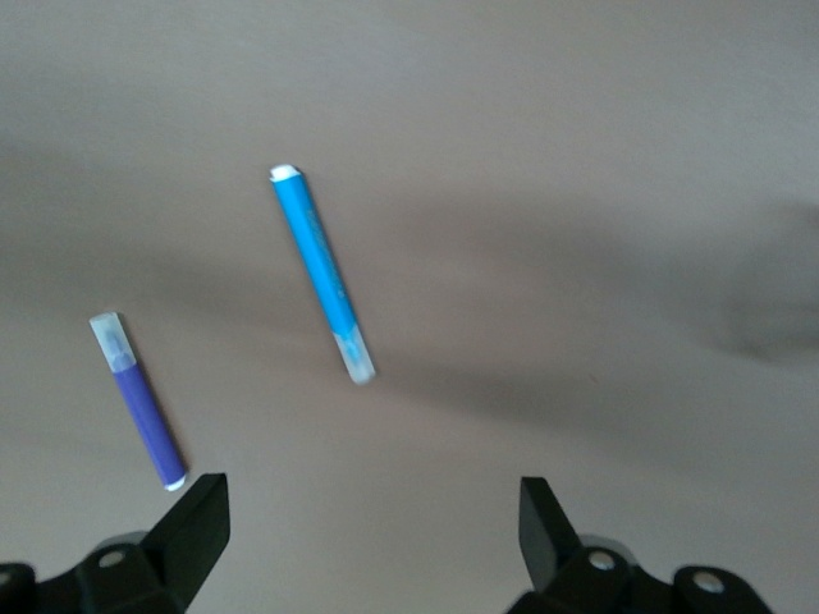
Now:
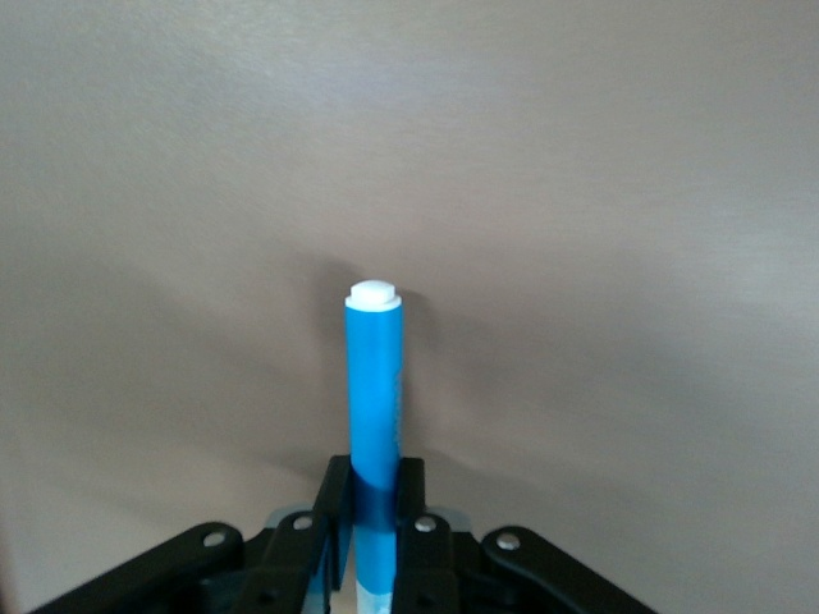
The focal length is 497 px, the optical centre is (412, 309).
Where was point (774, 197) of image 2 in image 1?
[541, 54]
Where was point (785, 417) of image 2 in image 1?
[584, 187]
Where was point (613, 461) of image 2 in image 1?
[492, 236]
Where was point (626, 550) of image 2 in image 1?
[515, 292]
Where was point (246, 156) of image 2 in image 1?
[240, 98]
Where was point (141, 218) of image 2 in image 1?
[190, 148]
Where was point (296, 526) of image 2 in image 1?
on the gripper
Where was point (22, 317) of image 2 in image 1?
[136, 224]
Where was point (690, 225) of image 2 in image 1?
[497, 81]
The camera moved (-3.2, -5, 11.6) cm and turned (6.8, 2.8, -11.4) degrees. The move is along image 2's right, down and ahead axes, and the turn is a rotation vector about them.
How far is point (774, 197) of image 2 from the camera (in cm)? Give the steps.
Same point in image 1: (541, 54)
Lens distortion: small
Corrected for the turn = (541, 54) rotated by (-6.8, -2.8, 11.4) degrees = (549, 153)
Shift in x = 549 - 774 = -225 px
Pixels from centre = 549 - 412 = 137 px
Depth = (focal length · move right - pixels from centre · move ahead) / shift = (497 · (-3.2) - 137 · 11.6) / (-225) = (-1590.4 - 1589.2) / (-225) = -3179.6 / (-225) = 14.1 cm
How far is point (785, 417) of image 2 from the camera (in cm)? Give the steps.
Same point in image 1: (584, 187)
Lens distortion: small
Corrected for the turn = (584, 187) rotated by (-6.8, -2.8, 11.4) degrees = (569, 282)
Shift in x = 569 - 785 = -216 px
Pixels from centre = 569 - 412 = 157 px
Depth = (focal length · move right - pixels from centre · move ahead) / shift = (497 · (-3.2) - 157 · 11.6) / (-216) = (-1590.4 - 1821.2) / (-216) = -3411.6 / (-216) = 15.8 cm
